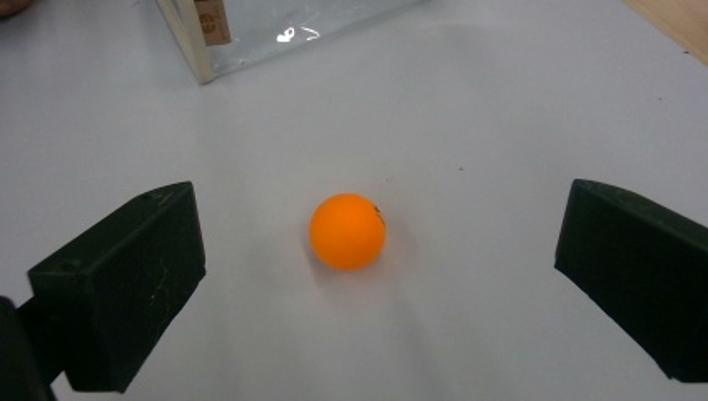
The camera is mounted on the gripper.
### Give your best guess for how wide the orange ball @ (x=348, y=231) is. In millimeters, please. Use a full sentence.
The true width of the orange ball @ (x=348, y=231) is 39 mm.

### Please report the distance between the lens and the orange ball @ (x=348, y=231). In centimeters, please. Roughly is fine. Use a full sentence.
The orange ball @ (x=348, y=231) is at a depth of 18 cm.

